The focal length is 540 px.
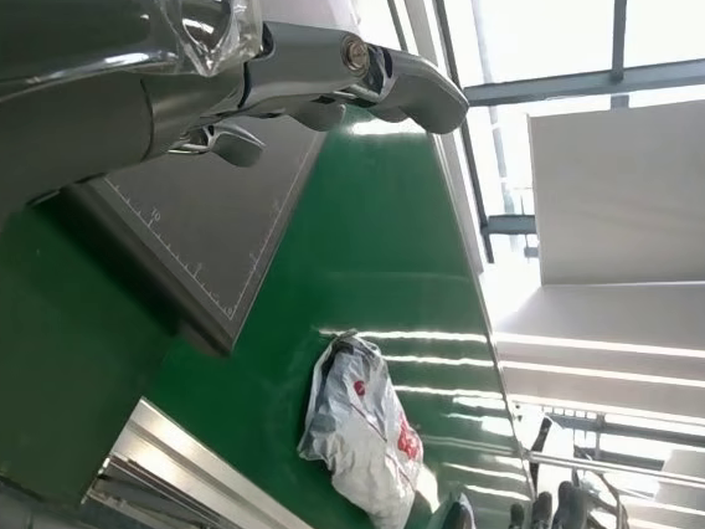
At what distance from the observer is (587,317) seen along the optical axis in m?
4.593

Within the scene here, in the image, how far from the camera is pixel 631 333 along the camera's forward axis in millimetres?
4451

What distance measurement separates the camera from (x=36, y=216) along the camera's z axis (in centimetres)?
29.5

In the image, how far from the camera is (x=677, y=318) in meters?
4.322

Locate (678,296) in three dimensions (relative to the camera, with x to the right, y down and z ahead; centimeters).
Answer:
(255.4, 24.7, 432.0)

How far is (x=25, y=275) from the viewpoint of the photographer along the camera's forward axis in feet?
0.957

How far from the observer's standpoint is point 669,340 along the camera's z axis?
433.8 cm

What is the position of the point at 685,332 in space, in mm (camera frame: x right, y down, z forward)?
(2595, 526, 4294)

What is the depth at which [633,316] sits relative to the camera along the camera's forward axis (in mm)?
4445

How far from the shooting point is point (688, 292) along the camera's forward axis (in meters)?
4.295

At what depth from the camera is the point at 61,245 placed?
0.310m
